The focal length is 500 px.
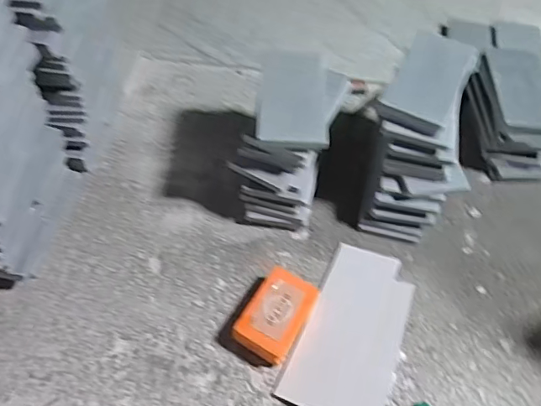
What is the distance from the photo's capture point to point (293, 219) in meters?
0.625

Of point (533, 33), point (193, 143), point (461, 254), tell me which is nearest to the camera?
point (461, 254)

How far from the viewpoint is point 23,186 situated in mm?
528

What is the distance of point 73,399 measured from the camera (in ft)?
1.679

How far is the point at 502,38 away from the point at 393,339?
1.933 feet

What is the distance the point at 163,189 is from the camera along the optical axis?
680 millimetres

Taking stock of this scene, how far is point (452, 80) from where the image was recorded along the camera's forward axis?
1.934 feet

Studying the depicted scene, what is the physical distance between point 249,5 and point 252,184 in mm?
477

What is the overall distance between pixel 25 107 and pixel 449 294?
52.1 cm

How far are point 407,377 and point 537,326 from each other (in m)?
0.177

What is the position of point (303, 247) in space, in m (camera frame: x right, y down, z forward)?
(0.042, 0.056, 0.633)

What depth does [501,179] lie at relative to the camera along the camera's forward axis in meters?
0.701

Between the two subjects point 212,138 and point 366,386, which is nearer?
point 366,386

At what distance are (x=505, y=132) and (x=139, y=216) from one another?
49.7cm

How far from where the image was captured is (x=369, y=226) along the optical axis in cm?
64.3

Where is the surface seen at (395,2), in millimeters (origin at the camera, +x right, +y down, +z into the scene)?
(237, -380, 942)

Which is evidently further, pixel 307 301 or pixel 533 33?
pixel 533 33

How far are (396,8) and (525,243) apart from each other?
0.509 m

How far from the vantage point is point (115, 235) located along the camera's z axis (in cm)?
63.3

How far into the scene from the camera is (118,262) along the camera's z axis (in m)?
0.607

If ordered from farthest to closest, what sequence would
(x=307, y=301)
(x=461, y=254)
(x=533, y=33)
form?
(x=533, y=33) → (x=461, y=254) → (x=307, y=301)

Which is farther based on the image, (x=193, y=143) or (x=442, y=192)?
(x=193, y=143)

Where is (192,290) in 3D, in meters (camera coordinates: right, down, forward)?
(-0.093, 0.105, 0.592)
